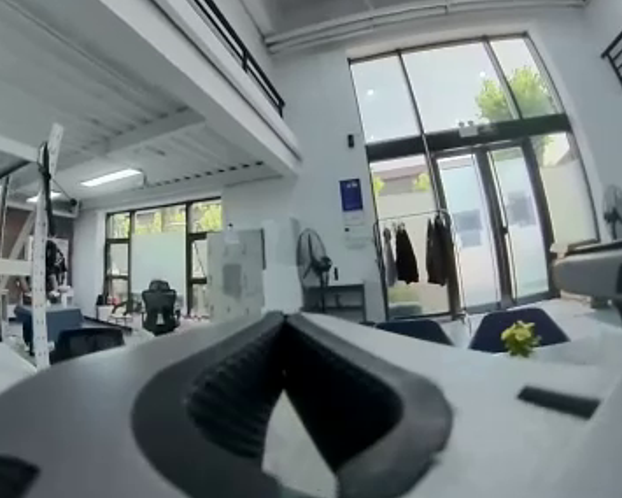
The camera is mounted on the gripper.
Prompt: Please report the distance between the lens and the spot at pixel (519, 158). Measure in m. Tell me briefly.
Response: 3.43m from the camera.

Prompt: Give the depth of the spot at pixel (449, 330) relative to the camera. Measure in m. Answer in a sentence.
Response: The camera is 3.39m from the spot at pixel (449, 330).

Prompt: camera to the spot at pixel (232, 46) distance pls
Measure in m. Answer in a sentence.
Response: The spot at pixel (232, 46) sits about 2.30m away.

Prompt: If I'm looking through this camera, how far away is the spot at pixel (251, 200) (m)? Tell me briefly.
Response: Estimated at 4.08m.

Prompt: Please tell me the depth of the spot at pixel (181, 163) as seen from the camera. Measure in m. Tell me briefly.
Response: Maybe 3.57m.

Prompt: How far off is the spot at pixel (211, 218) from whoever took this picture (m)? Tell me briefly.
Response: Approximately 4.56m.

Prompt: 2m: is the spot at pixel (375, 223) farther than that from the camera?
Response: yes

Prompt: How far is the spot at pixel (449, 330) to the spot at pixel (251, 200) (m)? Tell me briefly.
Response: About 3.40m apart.

